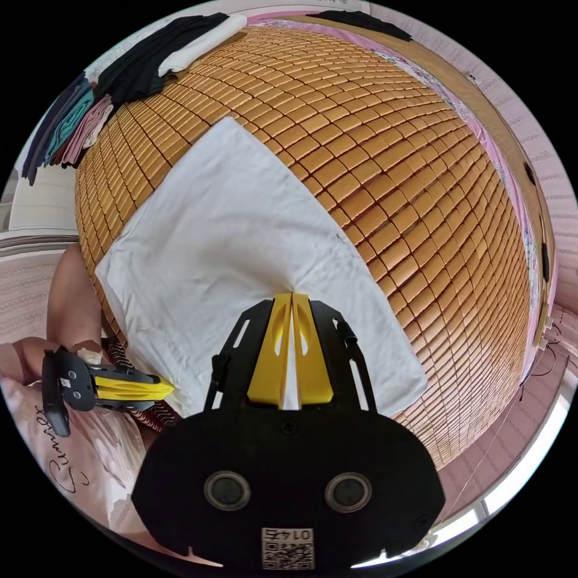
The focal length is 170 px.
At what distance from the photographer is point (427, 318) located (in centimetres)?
17.9

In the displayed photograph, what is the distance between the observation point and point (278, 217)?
0.556 feet

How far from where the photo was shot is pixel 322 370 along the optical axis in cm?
6.8

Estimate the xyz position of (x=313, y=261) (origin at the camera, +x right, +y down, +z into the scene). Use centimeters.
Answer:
(2.4, -3.8, 17.6)

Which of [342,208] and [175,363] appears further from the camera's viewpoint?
[175,363]

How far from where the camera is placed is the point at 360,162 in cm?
15.4

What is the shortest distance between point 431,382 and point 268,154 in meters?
0.40

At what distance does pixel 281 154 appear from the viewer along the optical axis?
15.6cm

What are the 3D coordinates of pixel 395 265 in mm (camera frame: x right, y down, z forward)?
(121, -36, 172)

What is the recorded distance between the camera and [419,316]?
18.0 cm

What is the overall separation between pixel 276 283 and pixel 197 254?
0.10 m

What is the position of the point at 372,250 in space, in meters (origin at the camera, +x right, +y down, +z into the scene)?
(0.091, -0.052, 0.171)

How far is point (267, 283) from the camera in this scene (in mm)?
181

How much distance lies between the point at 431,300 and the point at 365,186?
164mm

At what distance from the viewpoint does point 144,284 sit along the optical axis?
0.18m

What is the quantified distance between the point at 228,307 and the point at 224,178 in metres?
0.15

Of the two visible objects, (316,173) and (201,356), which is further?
(201,356)

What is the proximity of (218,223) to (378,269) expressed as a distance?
0.616 ft

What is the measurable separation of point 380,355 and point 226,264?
21.6cm

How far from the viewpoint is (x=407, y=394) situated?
19.8cm

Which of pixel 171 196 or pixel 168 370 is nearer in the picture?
pixel 171 196
